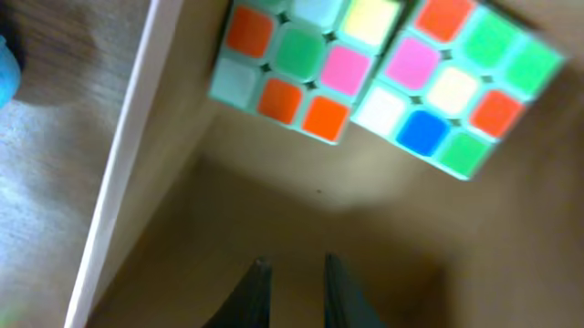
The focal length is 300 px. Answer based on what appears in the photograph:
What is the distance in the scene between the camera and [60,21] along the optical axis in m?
0.166

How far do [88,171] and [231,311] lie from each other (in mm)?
184

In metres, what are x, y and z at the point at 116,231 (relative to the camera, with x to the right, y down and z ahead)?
(-0.059, 0.023, 0.100)

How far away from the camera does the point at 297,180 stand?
0.188 m

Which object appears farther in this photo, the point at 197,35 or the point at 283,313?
the point at 283,313

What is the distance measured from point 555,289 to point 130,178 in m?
0.192

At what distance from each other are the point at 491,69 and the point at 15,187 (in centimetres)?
28.6

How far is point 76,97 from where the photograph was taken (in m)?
0.180

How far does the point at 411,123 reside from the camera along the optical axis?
116 mm

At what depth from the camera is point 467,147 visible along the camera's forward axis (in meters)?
0.118

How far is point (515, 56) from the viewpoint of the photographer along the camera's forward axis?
107mm

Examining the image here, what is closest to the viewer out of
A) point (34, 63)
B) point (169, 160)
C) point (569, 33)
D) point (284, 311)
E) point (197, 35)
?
point (197, 35)

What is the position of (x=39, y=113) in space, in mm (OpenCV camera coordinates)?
(-157, -31, 184)

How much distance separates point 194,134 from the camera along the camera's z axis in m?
0.160

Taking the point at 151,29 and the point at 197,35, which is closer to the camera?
the point at 151,29

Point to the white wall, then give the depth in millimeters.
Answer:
(128, 156), 86 millimeters

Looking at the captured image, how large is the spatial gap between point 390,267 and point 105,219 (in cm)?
18.1

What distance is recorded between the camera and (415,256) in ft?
0.662
